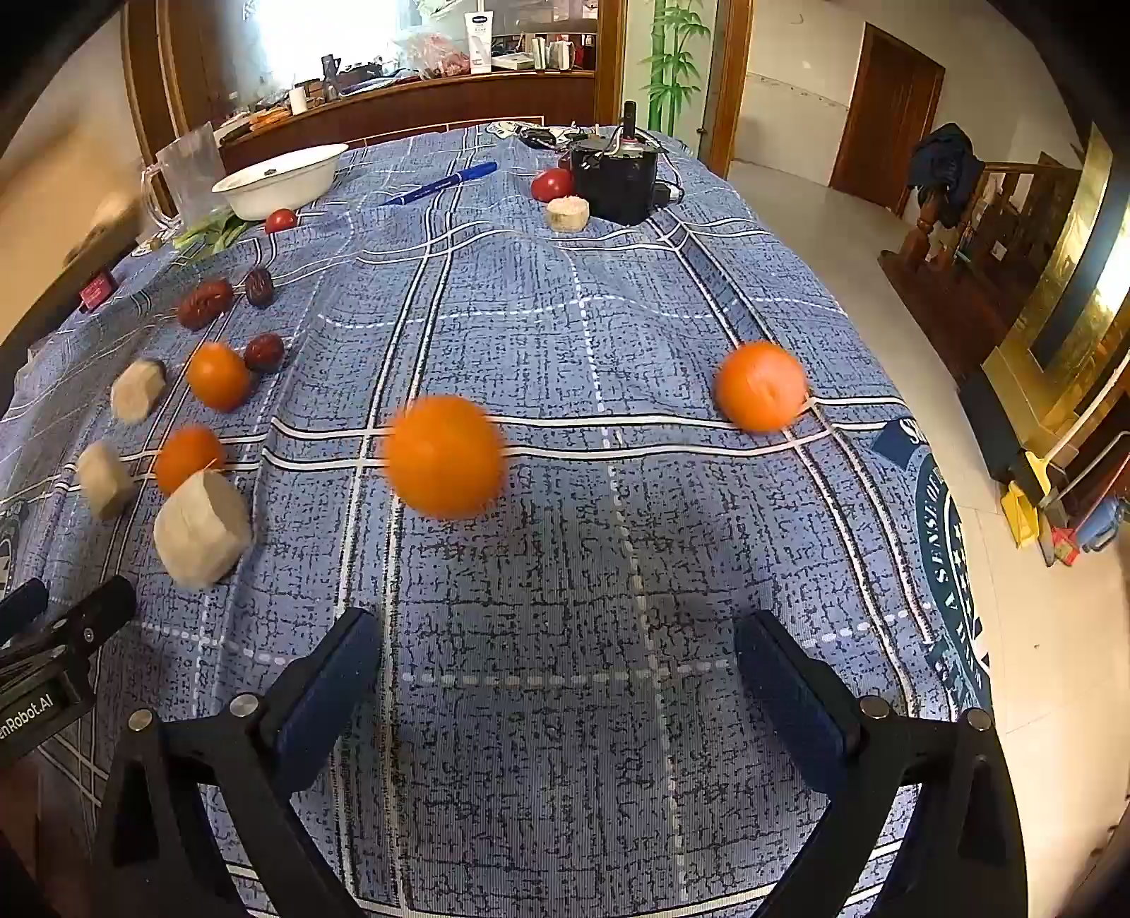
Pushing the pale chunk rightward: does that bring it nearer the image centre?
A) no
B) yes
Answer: B
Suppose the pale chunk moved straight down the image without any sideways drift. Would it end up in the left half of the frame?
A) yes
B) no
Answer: A
